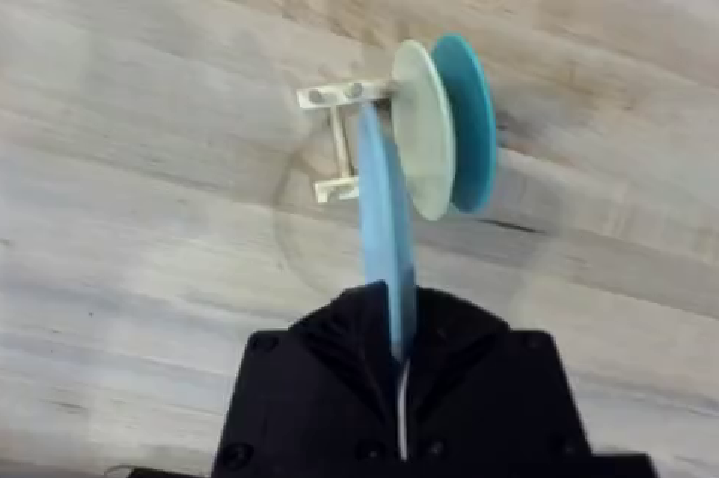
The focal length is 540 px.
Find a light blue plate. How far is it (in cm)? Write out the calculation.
Pixel: (453, 54)
Opposite edges: (456, 34), (480, 208)
Apparent span = √((480 - 456)² + (208 - 34)²) = 176 px
Actual span ≈ 10.4 cm
Depth = focal length × actual span / apparent span = 540 × 10.4 / 176 = 31.9 cm
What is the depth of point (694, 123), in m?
0.442
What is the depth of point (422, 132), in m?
0.351
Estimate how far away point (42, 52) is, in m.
0.378
